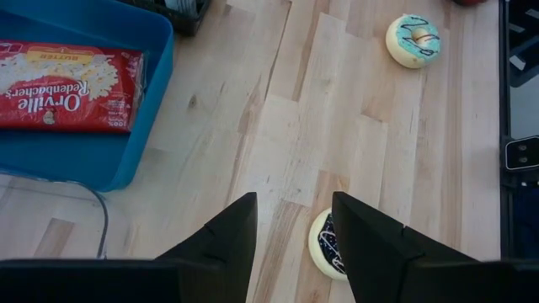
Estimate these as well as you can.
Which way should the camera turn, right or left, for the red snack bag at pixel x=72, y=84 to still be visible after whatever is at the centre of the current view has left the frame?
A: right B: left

B

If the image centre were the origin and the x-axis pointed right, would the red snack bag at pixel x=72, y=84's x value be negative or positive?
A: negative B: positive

A

